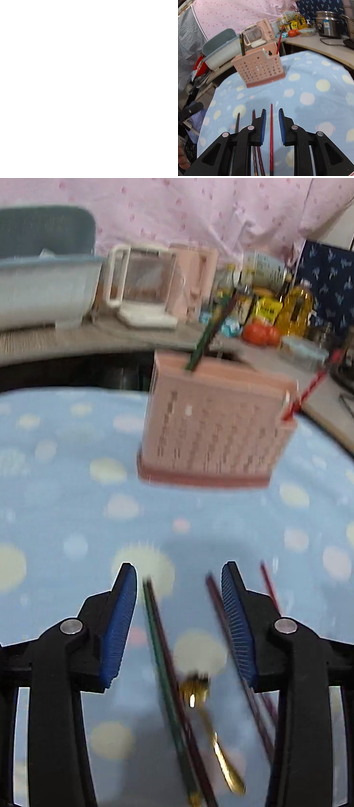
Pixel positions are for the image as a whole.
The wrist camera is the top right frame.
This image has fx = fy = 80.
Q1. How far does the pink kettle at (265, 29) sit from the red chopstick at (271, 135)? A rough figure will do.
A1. About 35 in apart.

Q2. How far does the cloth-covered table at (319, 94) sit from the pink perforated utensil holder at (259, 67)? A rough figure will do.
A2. About 9 in apart.

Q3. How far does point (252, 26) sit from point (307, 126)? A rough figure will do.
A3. About 32 in apart.

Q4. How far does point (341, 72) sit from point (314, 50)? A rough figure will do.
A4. About 9 in apart.

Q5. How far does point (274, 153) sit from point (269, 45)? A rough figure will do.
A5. About 14 in apart.

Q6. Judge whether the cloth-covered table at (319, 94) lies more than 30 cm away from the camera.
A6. No.

